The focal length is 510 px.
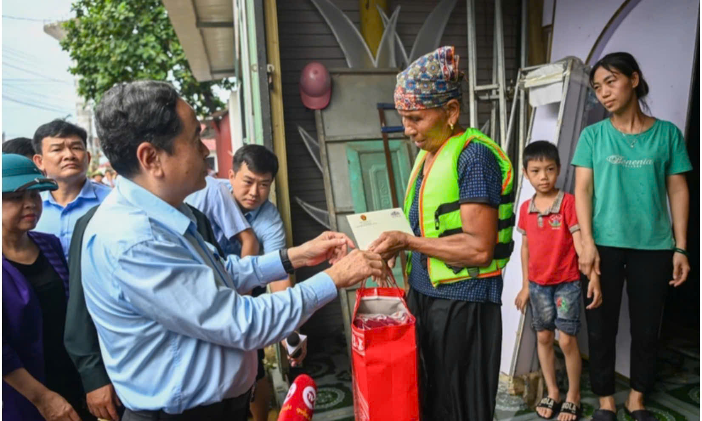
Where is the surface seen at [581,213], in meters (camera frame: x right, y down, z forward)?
(1.34, 0.02, 2.96)

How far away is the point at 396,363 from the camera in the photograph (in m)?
1.67

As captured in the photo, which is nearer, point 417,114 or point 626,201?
point 417,114

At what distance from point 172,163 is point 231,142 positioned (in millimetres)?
11976

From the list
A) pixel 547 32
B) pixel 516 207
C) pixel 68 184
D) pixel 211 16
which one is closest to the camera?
pixel 68 184

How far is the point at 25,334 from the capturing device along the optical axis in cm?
191

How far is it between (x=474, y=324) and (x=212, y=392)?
1.01m

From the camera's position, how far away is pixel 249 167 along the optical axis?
9.97 ft

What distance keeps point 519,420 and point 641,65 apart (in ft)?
8.22

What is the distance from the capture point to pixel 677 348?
13.6 feet

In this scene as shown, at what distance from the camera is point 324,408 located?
138 inches

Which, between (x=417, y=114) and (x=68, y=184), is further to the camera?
(x=68, y=184)

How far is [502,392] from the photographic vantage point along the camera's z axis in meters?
3.44

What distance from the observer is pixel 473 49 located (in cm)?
452

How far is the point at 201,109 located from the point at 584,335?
44.1 ft

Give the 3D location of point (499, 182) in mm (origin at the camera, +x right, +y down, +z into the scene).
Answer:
(542, -104, 1858)

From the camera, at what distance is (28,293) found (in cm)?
192

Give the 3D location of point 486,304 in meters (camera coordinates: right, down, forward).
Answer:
(0.52, 0.36, 1.94)

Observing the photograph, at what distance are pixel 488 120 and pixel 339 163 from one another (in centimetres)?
151

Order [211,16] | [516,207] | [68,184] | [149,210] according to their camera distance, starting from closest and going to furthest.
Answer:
1. [149,210]
2. [68,184]
3. [516,207]
4. [211,16]

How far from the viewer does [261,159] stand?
9.97 ft

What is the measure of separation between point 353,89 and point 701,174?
2.75 metres

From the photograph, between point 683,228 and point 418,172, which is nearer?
point 418,172
